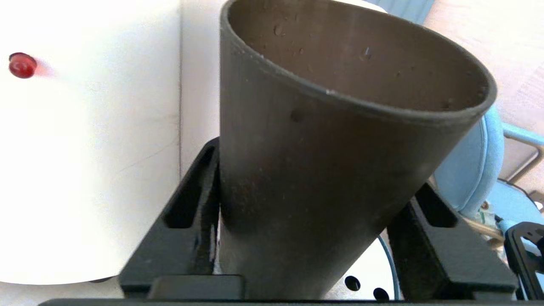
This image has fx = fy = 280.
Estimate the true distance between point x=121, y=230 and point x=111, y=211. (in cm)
1.6 centimetres.
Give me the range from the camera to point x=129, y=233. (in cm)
13.6 centimetres.
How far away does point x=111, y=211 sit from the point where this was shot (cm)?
12.1 centimetres.
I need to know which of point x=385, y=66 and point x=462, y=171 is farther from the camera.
Point x=462, y=171.
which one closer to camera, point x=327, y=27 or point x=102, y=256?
Point x=327, y=27.
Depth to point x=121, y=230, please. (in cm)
13.2 centimetres.
